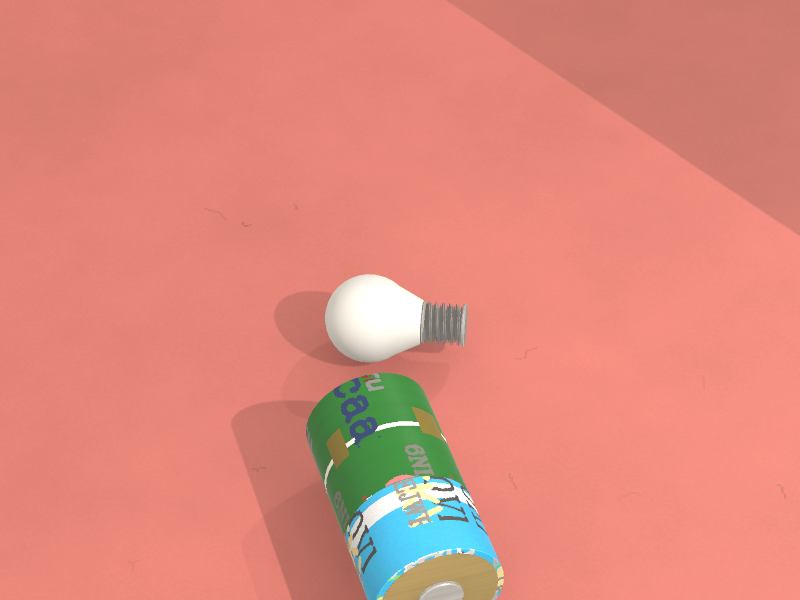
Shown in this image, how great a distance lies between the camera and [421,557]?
52.2 centimetres

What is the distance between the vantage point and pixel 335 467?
1.811 ft

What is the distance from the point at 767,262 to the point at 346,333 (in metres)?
0.129

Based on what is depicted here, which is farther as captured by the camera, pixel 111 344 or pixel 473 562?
pixel 111 344

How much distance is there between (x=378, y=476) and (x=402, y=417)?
20mm

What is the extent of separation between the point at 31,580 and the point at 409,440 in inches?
4.03

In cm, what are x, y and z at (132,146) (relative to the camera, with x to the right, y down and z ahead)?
(-8.2, -4.7, 67.9)

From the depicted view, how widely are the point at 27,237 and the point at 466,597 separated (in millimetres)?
192

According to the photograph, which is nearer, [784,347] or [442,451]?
[442,451]

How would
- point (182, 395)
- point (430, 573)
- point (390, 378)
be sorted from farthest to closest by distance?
point (182, 395), point (390, 378), point (430, 573)

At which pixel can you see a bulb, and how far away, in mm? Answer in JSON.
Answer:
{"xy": [387, 319], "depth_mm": 597}

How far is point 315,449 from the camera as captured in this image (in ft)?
1.849

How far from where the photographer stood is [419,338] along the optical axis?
0.602 m

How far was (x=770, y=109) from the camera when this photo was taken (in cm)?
68.9

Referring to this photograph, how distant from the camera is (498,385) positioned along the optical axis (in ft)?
1.987

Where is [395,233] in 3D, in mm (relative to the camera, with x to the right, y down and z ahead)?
(-1, -19, 650)

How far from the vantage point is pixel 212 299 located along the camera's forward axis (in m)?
0.631

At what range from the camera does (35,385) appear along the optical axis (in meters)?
0.608
